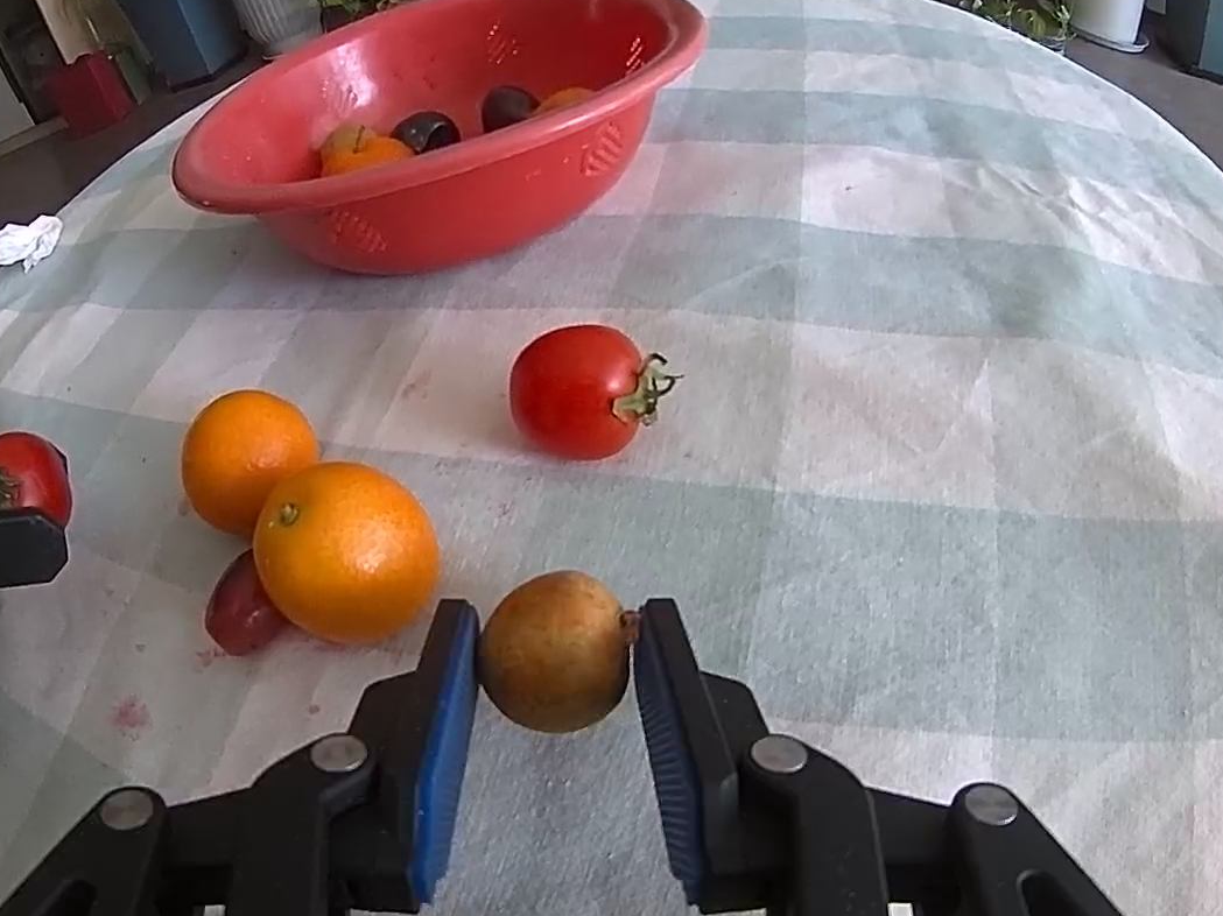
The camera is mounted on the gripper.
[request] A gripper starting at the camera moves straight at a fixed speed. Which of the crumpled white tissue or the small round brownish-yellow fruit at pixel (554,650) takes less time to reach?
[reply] the small round brownish-yellow fruit
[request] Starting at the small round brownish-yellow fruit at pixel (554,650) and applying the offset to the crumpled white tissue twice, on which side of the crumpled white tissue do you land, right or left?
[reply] left
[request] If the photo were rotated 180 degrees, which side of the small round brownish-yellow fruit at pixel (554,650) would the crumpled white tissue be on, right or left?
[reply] right
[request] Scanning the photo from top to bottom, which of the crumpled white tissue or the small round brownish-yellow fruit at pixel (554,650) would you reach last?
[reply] the small round brownish-yellow fruit
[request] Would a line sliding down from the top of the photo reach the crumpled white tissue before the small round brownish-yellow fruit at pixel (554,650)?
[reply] yes
